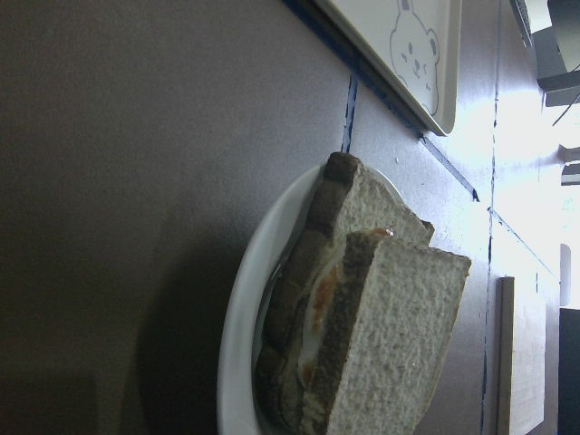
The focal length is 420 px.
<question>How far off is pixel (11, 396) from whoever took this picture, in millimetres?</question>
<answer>Approximately 128 mm.</answer>
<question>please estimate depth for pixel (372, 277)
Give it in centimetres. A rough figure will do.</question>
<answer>Approximately 17 cm.</answer>
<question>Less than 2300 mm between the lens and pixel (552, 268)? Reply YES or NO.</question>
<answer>YES.</answer>
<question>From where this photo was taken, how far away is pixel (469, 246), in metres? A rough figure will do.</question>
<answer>Approximately 0.51 m.</answer>
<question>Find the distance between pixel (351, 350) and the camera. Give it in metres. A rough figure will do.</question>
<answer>Approximately 0.17 m.</answer>
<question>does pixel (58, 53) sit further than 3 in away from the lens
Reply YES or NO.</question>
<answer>YES.</answer>
